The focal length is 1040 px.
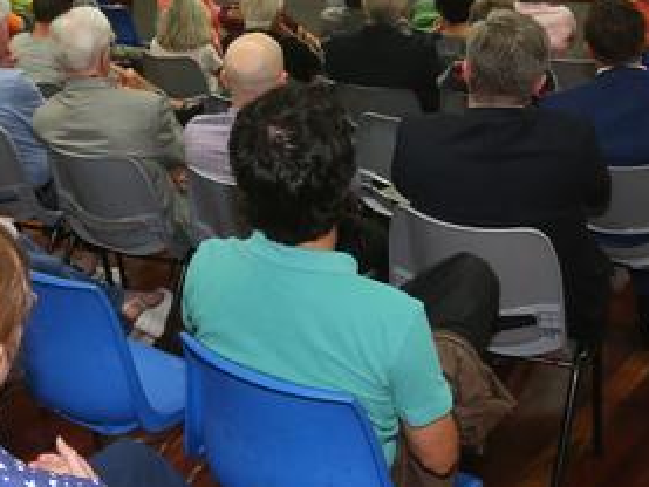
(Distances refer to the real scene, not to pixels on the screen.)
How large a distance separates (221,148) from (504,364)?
1.15m

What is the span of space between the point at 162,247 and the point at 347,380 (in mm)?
1671

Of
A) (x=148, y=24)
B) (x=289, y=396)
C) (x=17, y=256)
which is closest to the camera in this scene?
(x=17, y=256)

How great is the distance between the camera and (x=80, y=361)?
2.19 m

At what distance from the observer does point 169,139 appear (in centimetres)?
344

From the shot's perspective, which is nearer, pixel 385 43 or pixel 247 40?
pixel 247 40

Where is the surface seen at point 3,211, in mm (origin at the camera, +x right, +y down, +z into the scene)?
(-1188, -109, 3756)

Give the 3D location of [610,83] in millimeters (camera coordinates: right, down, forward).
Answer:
(865, -500, 3334)

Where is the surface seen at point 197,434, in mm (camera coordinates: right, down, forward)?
(-254, 376, 2106)

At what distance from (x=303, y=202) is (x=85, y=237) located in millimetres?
1791

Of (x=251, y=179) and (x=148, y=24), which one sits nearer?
(x=251, y=179)

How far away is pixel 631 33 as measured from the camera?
130 inches

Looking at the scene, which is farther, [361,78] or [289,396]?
[361,78]

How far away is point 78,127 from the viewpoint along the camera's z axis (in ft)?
11.2

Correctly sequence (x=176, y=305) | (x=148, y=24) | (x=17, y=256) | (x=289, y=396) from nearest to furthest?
(x=17, y=256)
(x=289, y=396)
(x=176, y=305)
(x=148, y=24)

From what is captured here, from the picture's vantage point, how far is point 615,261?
339 cm

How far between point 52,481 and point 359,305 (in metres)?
0.75

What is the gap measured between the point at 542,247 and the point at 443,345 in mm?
495

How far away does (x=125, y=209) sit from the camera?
333 cm

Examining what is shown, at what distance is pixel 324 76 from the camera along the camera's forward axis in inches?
187

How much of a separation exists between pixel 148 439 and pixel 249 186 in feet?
4.56

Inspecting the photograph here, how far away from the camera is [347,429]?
175cm

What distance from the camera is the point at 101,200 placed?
3.34 m
